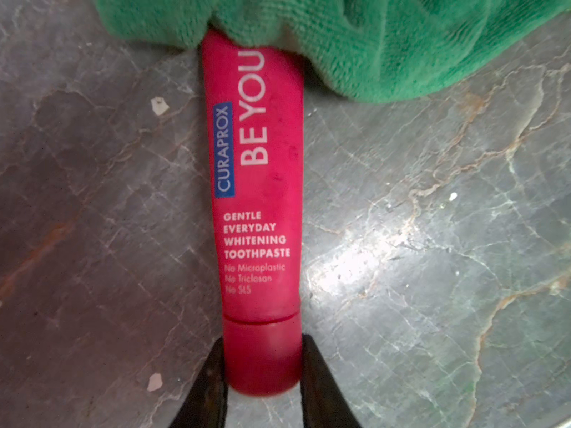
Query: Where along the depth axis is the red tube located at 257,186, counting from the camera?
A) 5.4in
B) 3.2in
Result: B
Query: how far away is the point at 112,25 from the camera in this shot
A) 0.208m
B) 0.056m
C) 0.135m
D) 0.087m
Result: D
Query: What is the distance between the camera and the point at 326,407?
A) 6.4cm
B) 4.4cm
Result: A
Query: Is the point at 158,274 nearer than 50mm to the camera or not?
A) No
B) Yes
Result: A
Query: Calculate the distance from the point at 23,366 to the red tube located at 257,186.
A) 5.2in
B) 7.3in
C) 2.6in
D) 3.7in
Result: A
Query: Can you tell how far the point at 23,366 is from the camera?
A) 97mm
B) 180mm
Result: A
